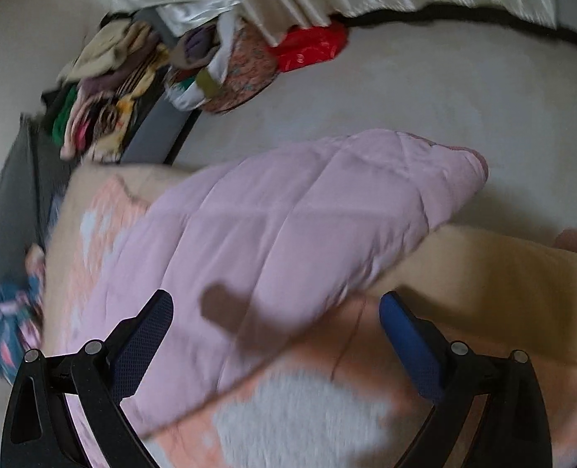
What's the camera's distance to the point at <131, 38>? Answer: Approx. 844mm
Please tell me the depth of the point at <171, 73> as seen from the camera. Answer: Approx. 958mm
How far is the point at <128, 383> from me, looking through this camera? Answer: Approx. 62mm
Who's closer to the camera, the point at <253, 55> or the point at <230, 261>? Answer: The point at <230, 261>
What's the distance between the point at <131, 38> and the point at <245, 59>? Answer: Approx. 699mm
Could you tell me how far apart the point at <253, 55> and the point at <128, 383> really are? Answer: Approx. 1168mm
what is distance of the point at <245, 59> to the camera Answer: Approx. 888mm
distance from camera to the point at <298, 247>? Answer: Approx. 113mm
